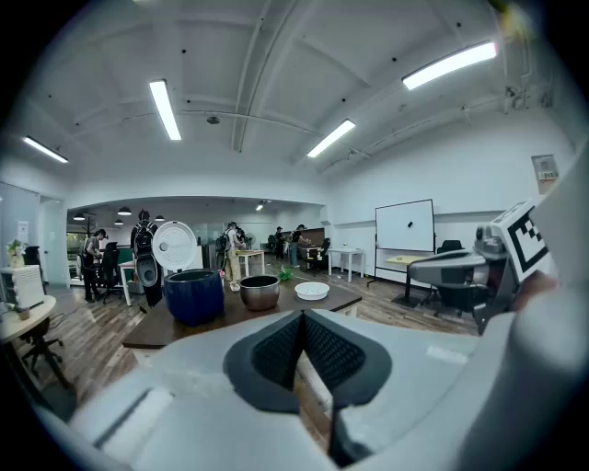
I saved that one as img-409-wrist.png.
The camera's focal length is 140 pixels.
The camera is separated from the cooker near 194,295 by 0.48 meters.
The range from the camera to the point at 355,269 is 3.60 meters.
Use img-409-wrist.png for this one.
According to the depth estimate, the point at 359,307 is 1.91 meters from the camera.
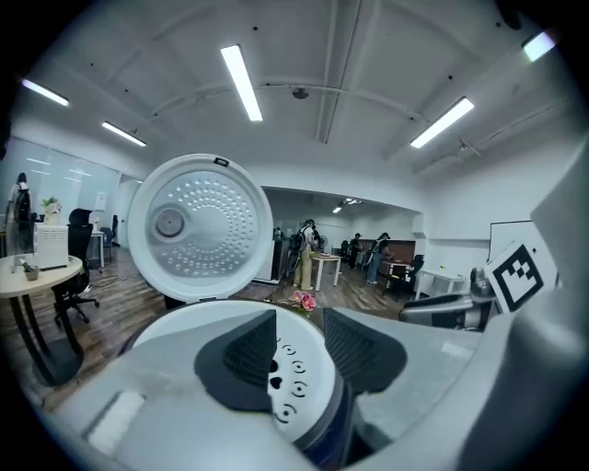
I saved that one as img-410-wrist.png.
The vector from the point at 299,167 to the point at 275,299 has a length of 2.68 meters.
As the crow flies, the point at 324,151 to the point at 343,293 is 3.17 meters.
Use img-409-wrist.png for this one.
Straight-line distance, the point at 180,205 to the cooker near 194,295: 6.30 meters.
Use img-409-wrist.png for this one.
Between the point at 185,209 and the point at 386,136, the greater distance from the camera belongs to the point at 185,209.
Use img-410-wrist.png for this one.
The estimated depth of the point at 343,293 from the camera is 2.76 meters.
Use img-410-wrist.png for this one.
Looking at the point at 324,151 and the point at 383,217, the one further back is the point at 383,217.
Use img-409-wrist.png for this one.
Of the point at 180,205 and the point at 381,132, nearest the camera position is the point at 381,132.
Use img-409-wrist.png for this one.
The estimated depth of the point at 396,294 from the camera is 2.17 meters.
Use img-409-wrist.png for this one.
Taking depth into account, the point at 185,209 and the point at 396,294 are 7.32 meters apart.
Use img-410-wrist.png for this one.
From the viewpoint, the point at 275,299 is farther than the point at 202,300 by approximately 1.98 meters.
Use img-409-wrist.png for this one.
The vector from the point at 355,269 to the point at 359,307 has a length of 1.81 meters.
